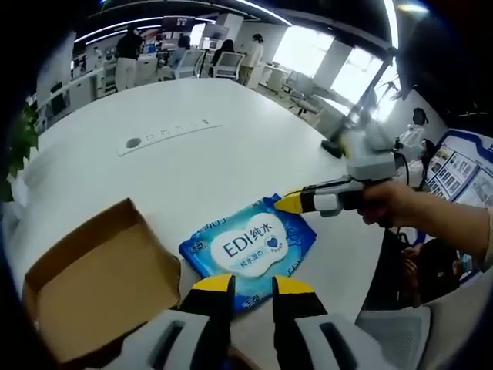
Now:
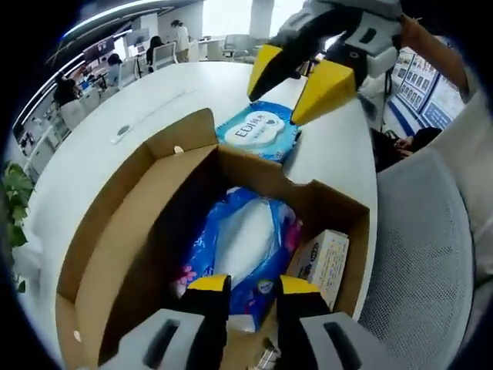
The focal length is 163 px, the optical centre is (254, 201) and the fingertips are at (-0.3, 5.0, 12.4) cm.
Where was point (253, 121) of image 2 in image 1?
[253, 233]
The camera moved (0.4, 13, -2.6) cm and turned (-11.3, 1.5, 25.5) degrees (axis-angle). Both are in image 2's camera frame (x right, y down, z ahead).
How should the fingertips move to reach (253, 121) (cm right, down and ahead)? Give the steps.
Same point in image 1: (253, 233)
Lens distortion: too large to triangulate
Depth by eye ≈ 24.5 cm
Right of the camera ≈ -0.2 cm
Down from the camera ≈ -13.2 cm
Offset = (right, down, depth) − fingertips = (-0.2, -13.2, 24.5) − (-0.3, 5.0, 12.4) = (0.1, -18.2, 12.1) cm
Would closing now pinch that exact spot? no
